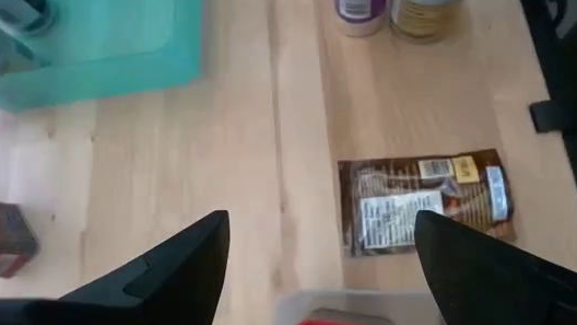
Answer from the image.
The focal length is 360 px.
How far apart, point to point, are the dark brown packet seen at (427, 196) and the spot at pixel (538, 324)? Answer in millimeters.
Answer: about 224mm
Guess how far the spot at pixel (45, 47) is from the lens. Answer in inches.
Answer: about 15.9in
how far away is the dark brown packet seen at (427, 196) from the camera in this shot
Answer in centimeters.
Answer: about 27.4cm
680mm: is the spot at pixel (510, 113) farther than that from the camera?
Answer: no
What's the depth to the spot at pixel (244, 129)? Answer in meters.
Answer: about 0.331m
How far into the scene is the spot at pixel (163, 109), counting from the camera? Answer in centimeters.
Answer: about 35.2cm
